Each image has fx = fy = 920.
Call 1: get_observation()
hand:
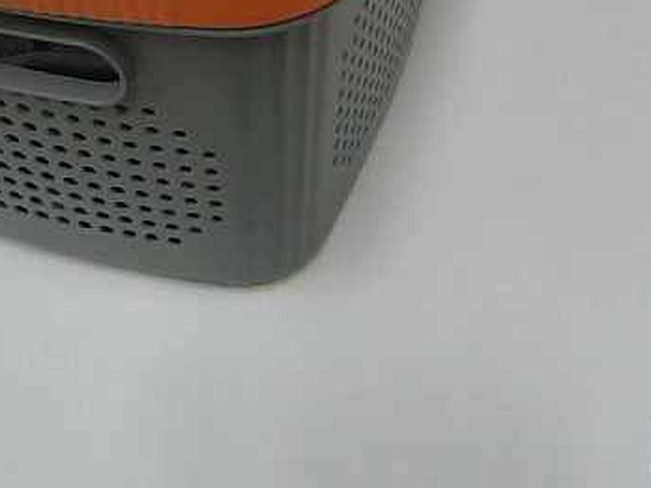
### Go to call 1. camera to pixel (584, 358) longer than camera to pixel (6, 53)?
Yes

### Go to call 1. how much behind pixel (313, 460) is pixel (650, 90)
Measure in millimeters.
Around 130 mm

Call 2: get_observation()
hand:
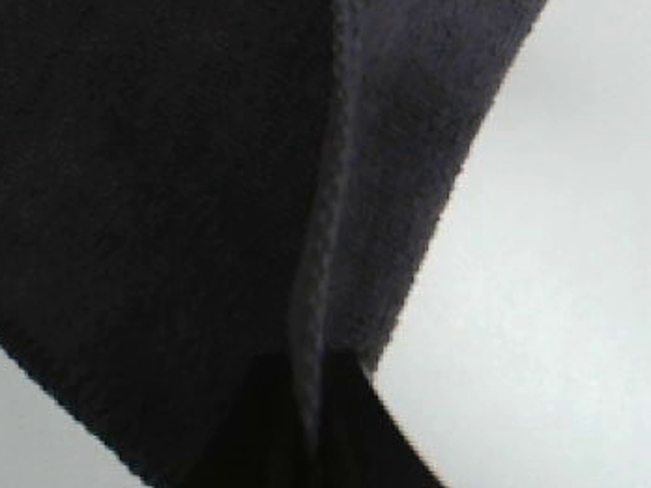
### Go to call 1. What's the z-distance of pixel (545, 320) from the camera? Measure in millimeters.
Around 421 mm

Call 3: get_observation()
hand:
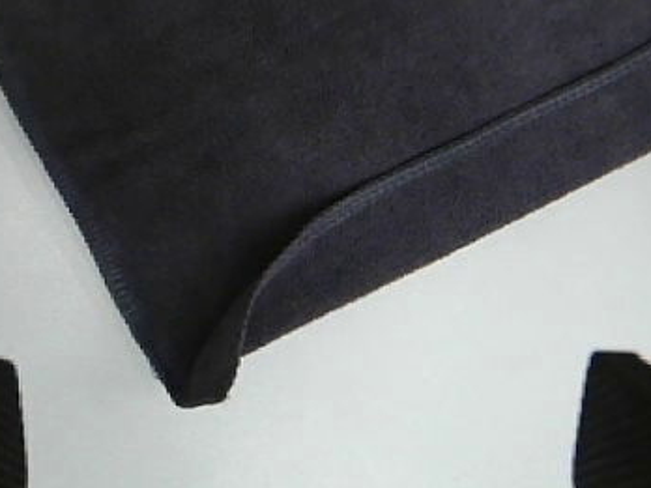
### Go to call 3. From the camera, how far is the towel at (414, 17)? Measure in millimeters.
Around 287 mm

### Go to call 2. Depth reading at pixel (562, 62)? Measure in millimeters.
Around 211 mm

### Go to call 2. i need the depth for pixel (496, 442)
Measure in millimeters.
Around 239 mm

